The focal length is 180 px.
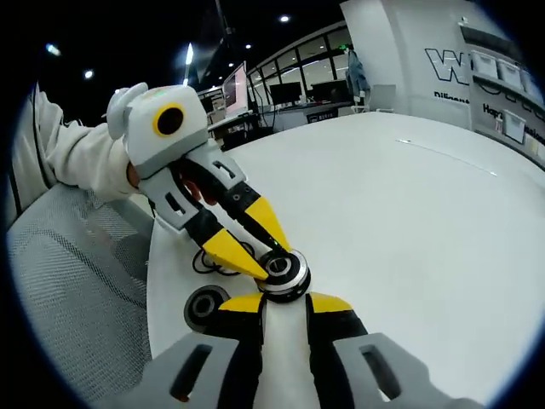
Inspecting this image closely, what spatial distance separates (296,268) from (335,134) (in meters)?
0.483

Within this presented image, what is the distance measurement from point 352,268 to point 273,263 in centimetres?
6.3

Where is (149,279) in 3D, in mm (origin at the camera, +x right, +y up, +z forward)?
(-159, -84, 164)

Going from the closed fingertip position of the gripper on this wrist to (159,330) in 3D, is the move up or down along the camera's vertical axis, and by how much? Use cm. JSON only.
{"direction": "down", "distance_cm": 4.7}

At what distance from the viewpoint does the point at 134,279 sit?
0.582 feet

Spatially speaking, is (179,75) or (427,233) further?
(179,75)

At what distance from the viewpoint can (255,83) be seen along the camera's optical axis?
15.054ft

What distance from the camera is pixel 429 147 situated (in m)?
0.300

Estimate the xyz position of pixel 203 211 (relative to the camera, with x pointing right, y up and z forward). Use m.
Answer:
(-0.057, -0.002, 0.125)

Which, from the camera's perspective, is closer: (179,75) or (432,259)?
(432,259)

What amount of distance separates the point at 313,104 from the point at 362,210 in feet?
7.757

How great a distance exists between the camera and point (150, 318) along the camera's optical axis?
0.118m

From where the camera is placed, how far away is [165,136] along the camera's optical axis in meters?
0.107

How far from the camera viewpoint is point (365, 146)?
35.8 cm

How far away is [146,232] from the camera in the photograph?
0.261m

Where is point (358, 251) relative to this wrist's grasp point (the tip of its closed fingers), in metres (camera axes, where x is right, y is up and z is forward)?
(0.064, 0.025, 0.018)

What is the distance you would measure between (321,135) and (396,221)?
1.409ft

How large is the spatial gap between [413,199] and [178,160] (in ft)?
0.851

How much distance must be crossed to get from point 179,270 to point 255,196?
0.410 ft

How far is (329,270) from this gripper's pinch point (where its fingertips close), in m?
0.039

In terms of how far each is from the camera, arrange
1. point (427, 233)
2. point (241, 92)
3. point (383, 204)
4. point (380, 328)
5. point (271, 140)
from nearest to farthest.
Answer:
1. point (380, 328)
2. point (427, 233)
3. point (383, 204)
4. point (271, 140)
5. point (241, 92)

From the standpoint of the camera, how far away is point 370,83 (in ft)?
5.743

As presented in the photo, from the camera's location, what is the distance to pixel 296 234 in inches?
7.09

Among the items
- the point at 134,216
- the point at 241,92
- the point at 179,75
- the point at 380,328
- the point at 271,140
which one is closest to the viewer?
the point at 380,328

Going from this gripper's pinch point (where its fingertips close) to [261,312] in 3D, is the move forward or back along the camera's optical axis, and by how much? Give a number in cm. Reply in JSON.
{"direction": "back", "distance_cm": 4.2}

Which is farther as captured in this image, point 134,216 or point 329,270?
point 134,216

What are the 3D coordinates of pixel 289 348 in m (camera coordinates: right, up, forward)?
(0.006, -0.089, 0.091)
